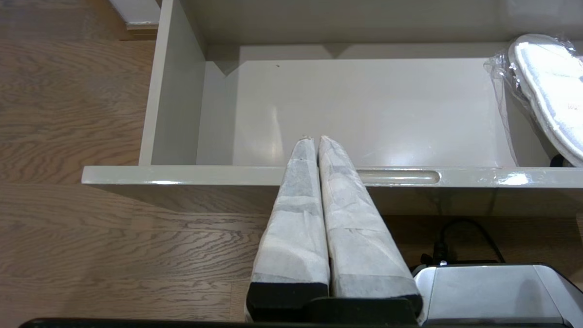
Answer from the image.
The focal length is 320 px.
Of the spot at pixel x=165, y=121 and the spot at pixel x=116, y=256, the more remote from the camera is the spot at pixel x=116, y=256.
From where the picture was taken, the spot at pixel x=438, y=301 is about fifty-nine centimetres away.
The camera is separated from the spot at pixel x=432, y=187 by thirty centimetres.
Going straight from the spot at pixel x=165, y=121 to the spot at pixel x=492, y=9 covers fifty-one centimetres.
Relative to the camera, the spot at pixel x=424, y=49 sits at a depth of fifty-seven centimetres.
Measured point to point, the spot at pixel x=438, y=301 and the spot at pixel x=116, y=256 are eighty-two centimetres apart.
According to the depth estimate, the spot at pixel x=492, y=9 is forty-nine centimetres from the camera.
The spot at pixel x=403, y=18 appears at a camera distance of fifty-one centimetres.
